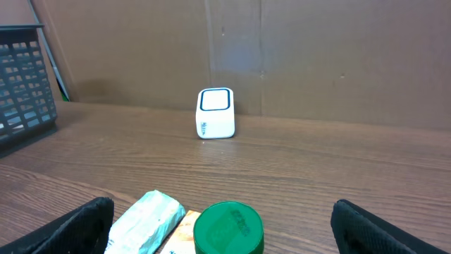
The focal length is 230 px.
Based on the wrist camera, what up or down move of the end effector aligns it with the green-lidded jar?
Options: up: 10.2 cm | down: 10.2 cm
down: 10.2 cm
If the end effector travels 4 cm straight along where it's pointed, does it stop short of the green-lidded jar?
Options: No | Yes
Yes
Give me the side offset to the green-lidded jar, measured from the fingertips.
Right: 0.5 cm
